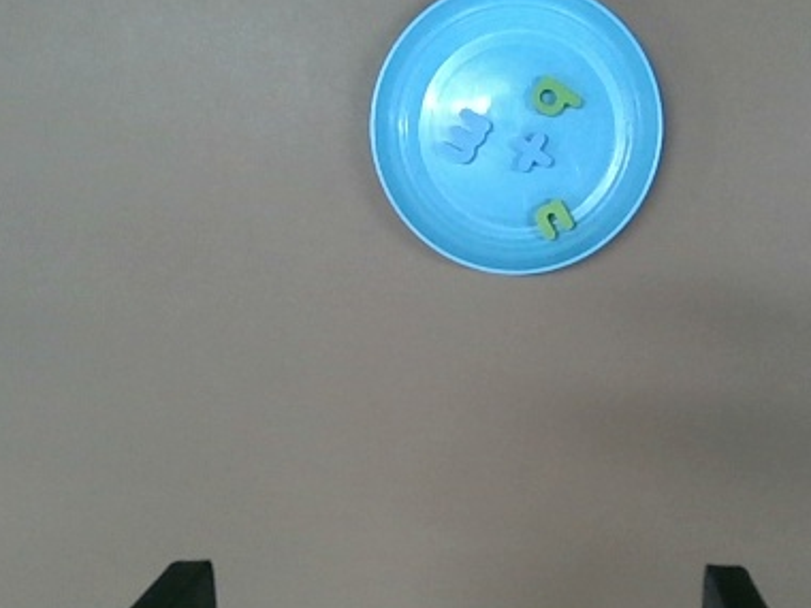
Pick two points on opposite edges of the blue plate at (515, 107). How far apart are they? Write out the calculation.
Physical span ≈ 19.9 cm
Opposite edges: (372, 126), (662, 126)
Span in the image = 662 − 372 = 290 px
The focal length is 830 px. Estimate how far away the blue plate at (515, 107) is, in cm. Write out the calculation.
Depth = focal length × physical span / span in the image = 830 × 19.9 / 290 = 57.0 cm
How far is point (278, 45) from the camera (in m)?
0.58
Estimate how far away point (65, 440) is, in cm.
63.0
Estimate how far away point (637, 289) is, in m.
0.60
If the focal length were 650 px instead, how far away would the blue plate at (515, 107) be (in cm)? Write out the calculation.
Depth = focal length × physical span / span in the image = 650 × 19.9 / 290 = 44.6 cm
